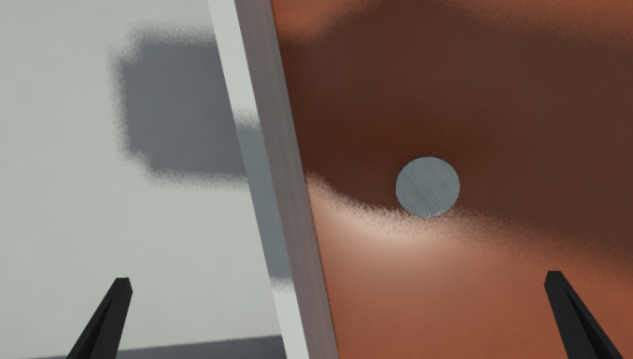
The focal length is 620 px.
Q1. How far from the camera would you say the tray near (119, 170) is?
A1. 0.19 m.

Q2. Looking at this photo, what's the depth of the coin near (427, 186)?
A2. 0.18 m.

Q3. Give the depth of the point at (250, 50) relative to the camera.
A3. 0.14 m.

Q4. If I'm looking through this camera, how far away is the point at (124, 11)?
A4. 0.17 m.

Q5. Which is at less depth: the point at (605, 92) or the point at (408, 324)?
A5. The point at (605, 92).

Q6. i need the depth for the point at (467, 171)
A6. 0.18 m.

Q7. Give me the depth of the point at (622, 138).
A7. 0.17 m.

